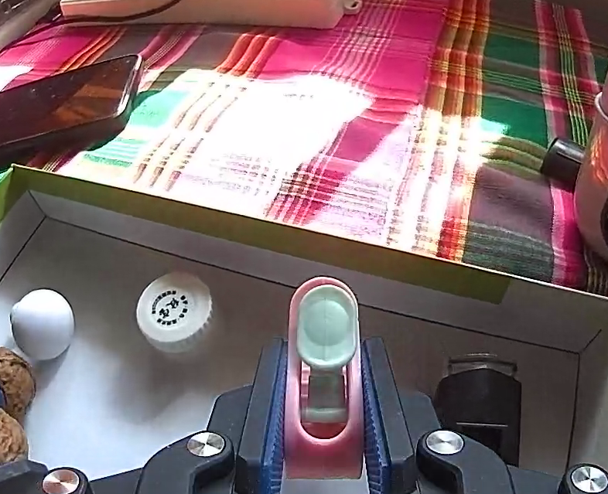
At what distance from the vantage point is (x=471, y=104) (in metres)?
0.23

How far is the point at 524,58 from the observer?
0.853 ft

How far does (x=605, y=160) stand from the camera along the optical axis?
0.447 ft

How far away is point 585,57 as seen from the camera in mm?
259

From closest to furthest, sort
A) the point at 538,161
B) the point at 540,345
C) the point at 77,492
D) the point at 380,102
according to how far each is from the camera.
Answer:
the point at 77,492
the point at 540,345
the point at 538,161
the point at 380,102

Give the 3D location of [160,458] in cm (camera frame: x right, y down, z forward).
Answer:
(-2.5, 3.7, 7.5)

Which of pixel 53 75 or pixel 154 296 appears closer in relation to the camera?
pixel 154 296

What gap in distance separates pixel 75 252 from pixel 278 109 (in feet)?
0.40

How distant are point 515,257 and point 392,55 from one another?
0.514 feet

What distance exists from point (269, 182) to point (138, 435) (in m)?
0.12

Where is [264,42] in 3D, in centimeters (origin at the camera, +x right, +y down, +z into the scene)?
(-2.6, -13.0, 28.4)

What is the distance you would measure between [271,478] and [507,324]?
0.321 ft

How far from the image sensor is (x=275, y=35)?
0.29m

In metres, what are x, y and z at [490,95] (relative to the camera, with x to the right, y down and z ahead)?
(0.102, -0.083, 0.237)

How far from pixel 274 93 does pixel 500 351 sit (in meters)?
0.17

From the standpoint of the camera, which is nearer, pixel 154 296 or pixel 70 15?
pixel 154 296

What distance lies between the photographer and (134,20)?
33.3 cm

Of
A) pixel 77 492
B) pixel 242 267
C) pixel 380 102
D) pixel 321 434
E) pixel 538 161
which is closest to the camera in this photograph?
pixel 77 492

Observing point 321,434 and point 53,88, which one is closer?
point 321,434

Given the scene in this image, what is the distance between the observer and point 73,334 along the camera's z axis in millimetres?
167

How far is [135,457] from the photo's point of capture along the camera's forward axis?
5.43 inches

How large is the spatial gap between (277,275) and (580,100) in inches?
7.96

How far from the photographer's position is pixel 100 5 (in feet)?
1.09
